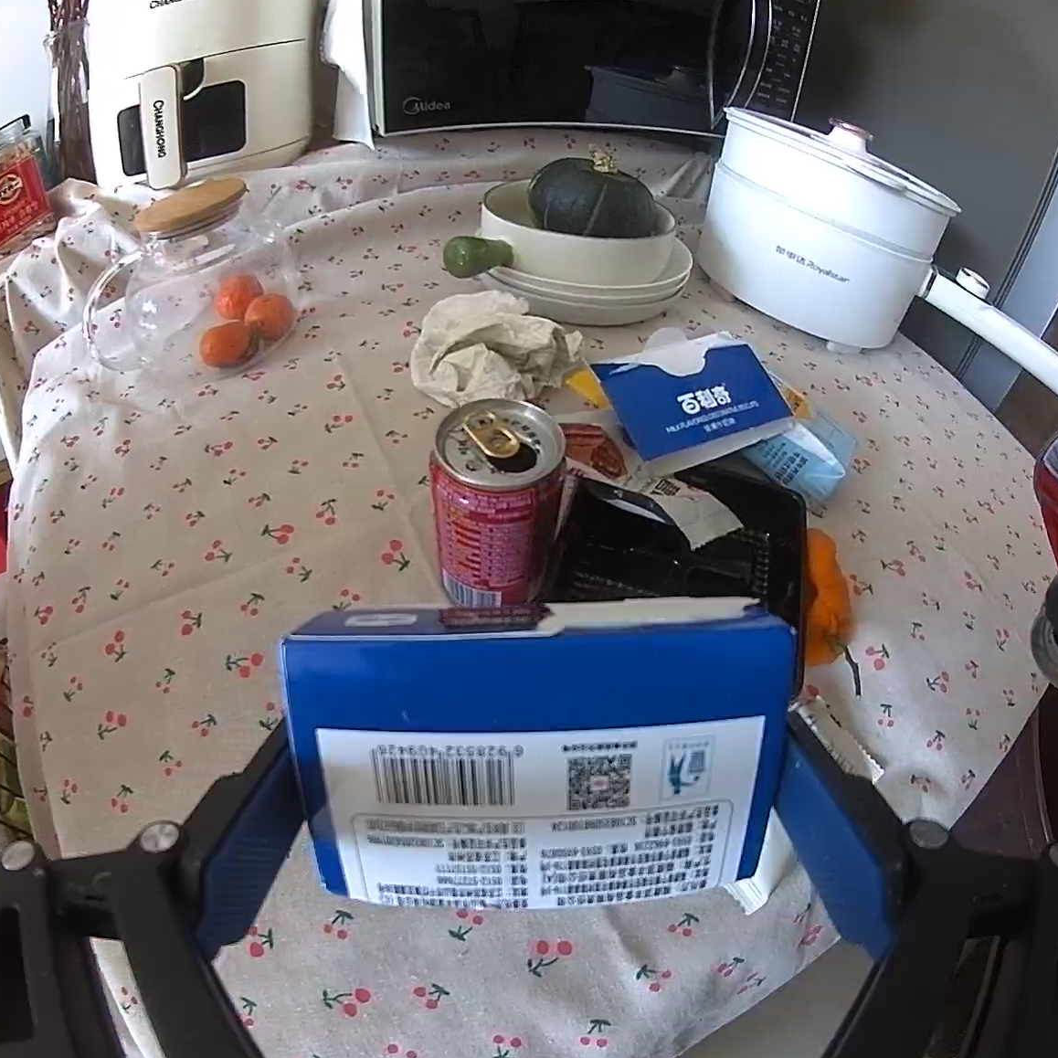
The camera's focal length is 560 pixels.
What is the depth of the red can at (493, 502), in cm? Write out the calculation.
Actual size ≈ 4.8 cm
Endpoints: (433, 506), (562, 499)
Apparent size = √((562 - 433)² + (506 - 499)²) = 129 px
Depth = focal length × actual size / apparent size = 560 × 4.8 / 129 = 20.8 cm
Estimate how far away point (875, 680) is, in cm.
24.1
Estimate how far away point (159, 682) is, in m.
0.214
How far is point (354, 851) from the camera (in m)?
0.093
